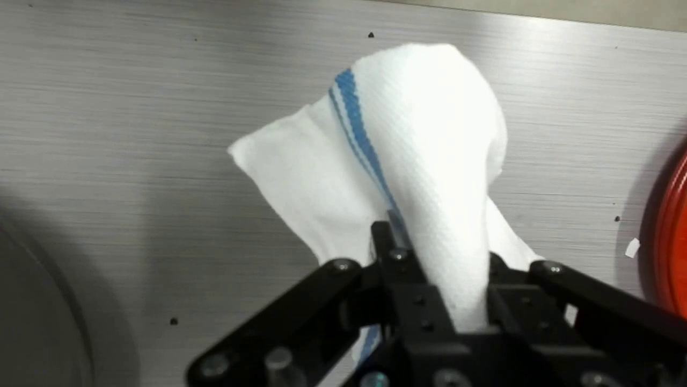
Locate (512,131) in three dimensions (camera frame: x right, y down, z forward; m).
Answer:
(0.137, -0.051, 0.319)

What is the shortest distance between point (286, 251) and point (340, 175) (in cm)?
15.3

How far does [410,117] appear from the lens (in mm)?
131

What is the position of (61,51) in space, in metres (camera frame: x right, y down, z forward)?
(-0.194, -0.098, 0.271)

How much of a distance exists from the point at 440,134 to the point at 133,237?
254mm

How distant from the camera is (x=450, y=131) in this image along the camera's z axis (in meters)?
0.130

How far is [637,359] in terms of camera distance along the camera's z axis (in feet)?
0.328

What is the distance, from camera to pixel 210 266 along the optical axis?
0.302m

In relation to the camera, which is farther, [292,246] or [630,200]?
[630,200]

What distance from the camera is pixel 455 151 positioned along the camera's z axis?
0.422 ft

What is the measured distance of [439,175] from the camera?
0.126 metres

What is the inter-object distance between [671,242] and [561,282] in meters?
0.304

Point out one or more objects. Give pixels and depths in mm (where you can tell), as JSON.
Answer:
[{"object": "bunched towel", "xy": [440, 118], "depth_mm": 131}, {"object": "red dish", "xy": [673, 236]}]

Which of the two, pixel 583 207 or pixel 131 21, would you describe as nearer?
pixel 131 21

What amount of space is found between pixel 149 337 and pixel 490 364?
0.961ft

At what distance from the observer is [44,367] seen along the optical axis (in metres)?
0.294

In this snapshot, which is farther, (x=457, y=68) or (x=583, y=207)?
(x=583, y=207)

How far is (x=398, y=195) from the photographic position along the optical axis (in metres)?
0.135
